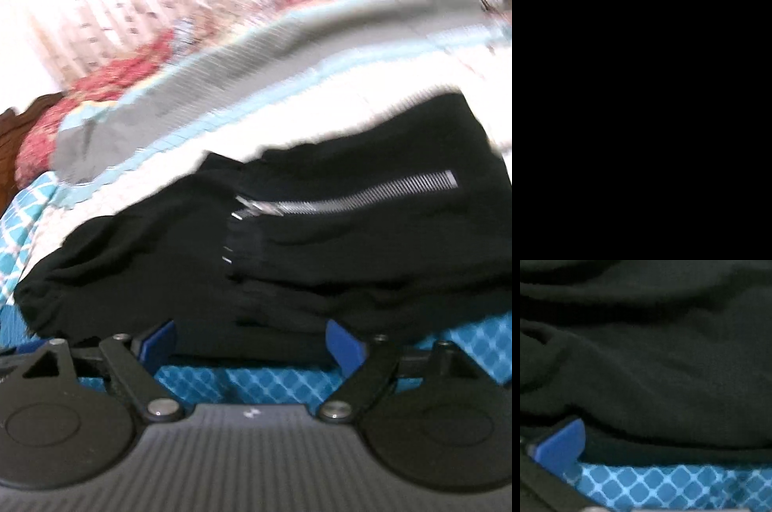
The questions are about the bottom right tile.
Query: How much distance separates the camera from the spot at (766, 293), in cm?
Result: 25.5 cm
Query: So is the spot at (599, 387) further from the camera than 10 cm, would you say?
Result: Yes
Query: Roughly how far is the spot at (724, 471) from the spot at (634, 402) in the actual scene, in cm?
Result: 6.9 cm
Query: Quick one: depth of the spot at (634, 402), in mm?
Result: 187 mm
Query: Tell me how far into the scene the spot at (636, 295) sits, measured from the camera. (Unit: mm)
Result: 234 mm
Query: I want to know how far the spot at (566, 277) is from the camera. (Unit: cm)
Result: 24.1 cm
